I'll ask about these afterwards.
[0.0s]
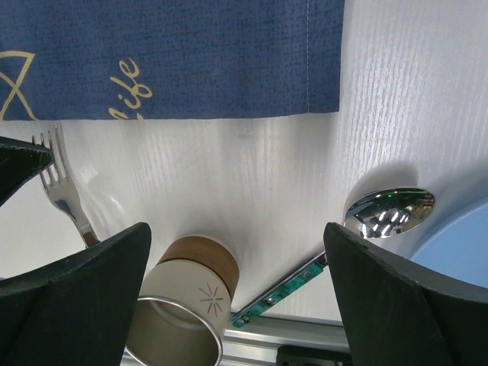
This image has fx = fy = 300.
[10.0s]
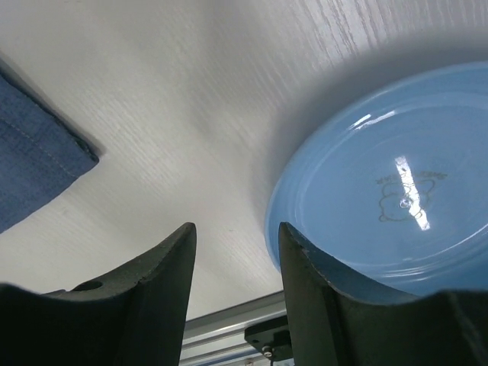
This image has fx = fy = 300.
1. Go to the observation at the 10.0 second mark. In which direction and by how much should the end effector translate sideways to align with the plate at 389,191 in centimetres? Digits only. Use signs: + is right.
10.3
